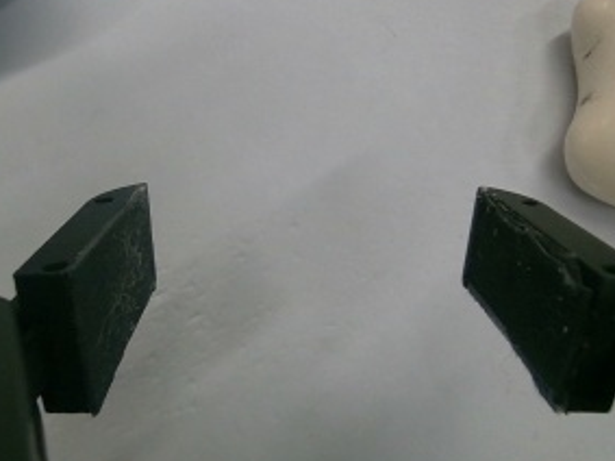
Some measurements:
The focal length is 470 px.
Of the spot at pixel column 448, row 57 and the spot at pixel column 122, row 105, the camera is closer to the spot at pixel column 122, row 105.
Between the spot at pixel column 122, row 105 and the spot at pixel column 583, row 209, the distance is 7 in.
The spot at pixel column 540, row 281 appears at a camera distance of 3 in.
